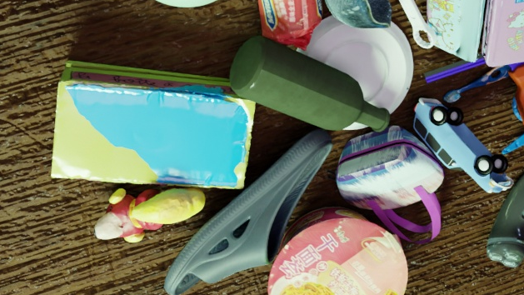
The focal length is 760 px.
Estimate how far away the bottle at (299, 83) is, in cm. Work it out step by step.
Edges: (232, 61), (389, 123)
True size ≈ 19.8 cm
Apparent size = √((389 - 232)² + (123 - 61)²) = 169 px
Distance from the camera = focal length · true size / apparent size = 760 · 19.8 / 169 = 89.0 cm
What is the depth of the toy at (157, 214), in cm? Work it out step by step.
Edges: (94, 234), (205, 195)
True size ≈ 14.0 cm
Apparent size = √((205 - 94)² + (234 - 195)²) = 118 px
Distance from the camera = focal length · true size / apparent size = 760 · 14.0 / 118 = 90.2 cm
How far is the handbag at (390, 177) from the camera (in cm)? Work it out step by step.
Edges: (400, 126), (400, 239)
True size ≈ 14.6 cm
Apparent size = 239 - 126 = 113 px
Distance from the camera = focal length · true size / apparent size = 760 · 14.6 / 113 = 98.2 cm
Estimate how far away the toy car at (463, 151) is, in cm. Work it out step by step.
Edges: (419, 98), (506, 190)
True size ≈ 15.7 cm
Apparent size = √((506 - 419)² + (190 - 98)²) = 127 px
Distance from the camera = focal length · true size / apparent size = 760 · 15.7 / 127 = 94.0 cm
